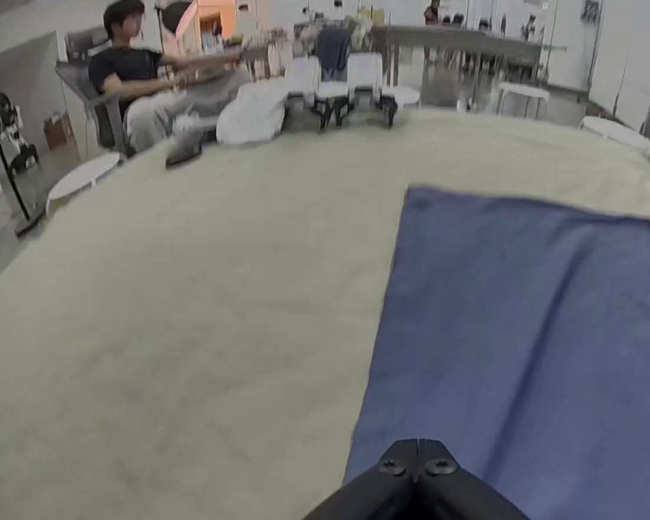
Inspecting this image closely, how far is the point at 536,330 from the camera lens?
0.24 meters

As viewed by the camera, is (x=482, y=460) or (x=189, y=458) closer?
(x=482, y=460)

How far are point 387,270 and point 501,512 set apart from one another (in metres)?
0.28

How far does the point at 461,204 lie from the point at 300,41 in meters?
2.15

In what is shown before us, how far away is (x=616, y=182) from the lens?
1.546ft

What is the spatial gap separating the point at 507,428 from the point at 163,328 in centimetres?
31.3

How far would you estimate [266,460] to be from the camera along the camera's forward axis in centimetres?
19.4

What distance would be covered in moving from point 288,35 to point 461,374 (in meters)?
2.66

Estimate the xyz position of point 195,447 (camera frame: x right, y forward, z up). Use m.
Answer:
(-0.101, 0.208, -0.127)

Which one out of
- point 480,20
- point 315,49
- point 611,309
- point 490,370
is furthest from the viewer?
point 480,20

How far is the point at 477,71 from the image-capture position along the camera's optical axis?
5056 millimetres

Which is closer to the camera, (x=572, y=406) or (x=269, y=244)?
(x=572, y=406)

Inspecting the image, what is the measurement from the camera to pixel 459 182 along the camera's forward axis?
1.572ft

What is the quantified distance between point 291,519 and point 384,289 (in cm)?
21.1

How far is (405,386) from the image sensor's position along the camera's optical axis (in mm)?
223

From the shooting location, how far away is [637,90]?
2.29 meters

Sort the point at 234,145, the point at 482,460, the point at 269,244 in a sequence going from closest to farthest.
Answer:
the point at 482,460 < the point at 269,244 < the point at 234,145

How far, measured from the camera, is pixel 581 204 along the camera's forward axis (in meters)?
0.41

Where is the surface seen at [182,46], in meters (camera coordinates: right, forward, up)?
(-3.116, 5.673, 4.230)

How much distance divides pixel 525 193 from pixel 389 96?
1.586 ft

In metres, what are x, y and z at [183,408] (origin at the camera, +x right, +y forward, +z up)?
(-0.117, 0.235, -0.109)

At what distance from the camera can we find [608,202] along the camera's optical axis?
407mm

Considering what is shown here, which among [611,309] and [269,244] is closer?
[611,309]
